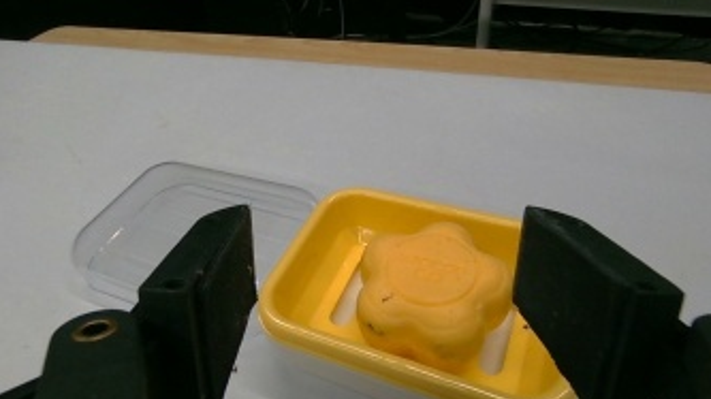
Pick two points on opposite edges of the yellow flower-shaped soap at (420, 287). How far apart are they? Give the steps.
Real span ≈ 6.0 cm
Edge pixels: (361, 269), (504, 314)
Span in the image = √((504 - 361)² + (314 - 269)²) = 150 px
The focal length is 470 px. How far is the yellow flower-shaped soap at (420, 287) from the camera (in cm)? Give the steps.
Depth = focal length · real span / span in the image = 470 · 6.0 / 150 = 18.8 cm
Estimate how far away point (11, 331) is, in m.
0.25
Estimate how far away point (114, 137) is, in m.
0.38
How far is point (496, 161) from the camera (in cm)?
30.1
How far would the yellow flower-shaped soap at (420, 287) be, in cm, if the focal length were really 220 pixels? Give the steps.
Depth = focal length · real span / span in the image = 220 · 6.0 / 150 = 8.8 cm
